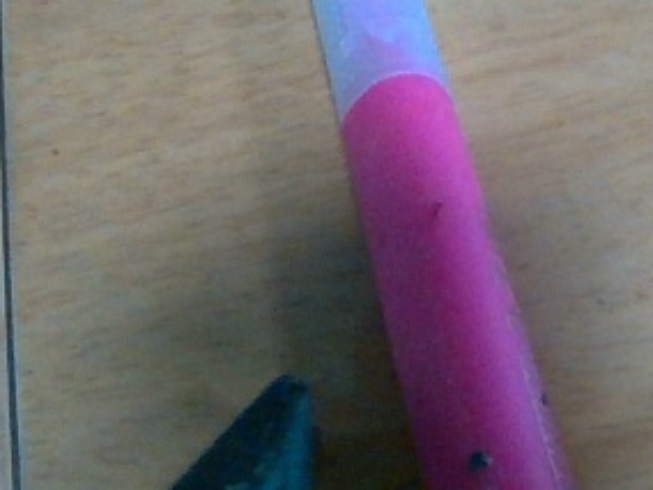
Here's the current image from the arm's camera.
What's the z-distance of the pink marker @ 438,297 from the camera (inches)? 3.9 in
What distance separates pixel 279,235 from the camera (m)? 0.124 m
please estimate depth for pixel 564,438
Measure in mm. 103 mm
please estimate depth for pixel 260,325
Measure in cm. 11.8 cm
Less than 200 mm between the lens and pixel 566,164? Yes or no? yes
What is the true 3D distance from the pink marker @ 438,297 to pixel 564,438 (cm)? 2.3 cm
